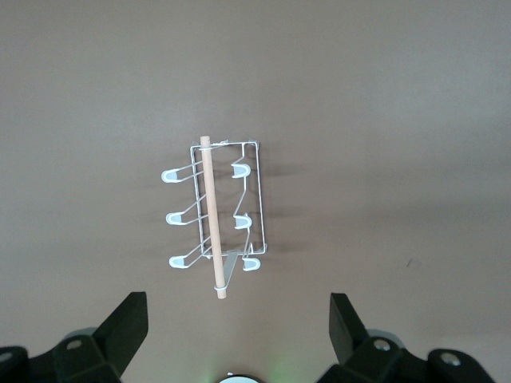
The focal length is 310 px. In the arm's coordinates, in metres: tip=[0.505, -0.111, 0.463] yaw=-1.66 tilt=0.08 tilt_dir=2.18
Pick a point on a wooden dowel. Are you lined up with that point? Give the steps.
Wooden dowel: pixel (204, 140)
Spot straight below the gripper: (266, 193)
Offset right in the image ≈ -0.080 m
Offset up in the image ≈ 0.102 m
Image right, in the arm's axes = (cos(yaw), sin(yaw)) = (cos(-1.66), sin(-1.66)) = (-0.089, -0.996)
Image up, in the arm's axes = (-sin(yaw), cos(yaw)) = (0.996, -0.089)
Move = offset right × image right + offset up × image up = -0.080 × (-0.089, -0.996) + 0.102 × (0.996, -0.089) = (0.109, 0.071) m
New position = tip + move = (0.505, -0.111) + (0.109, 0.071) = (0.614, -0.040) m
Length of the move = √(0.109² + 0.071²) = 0.130 m
Lined up (within 0.02 m)? 0.130 ≥ 0.02, so no
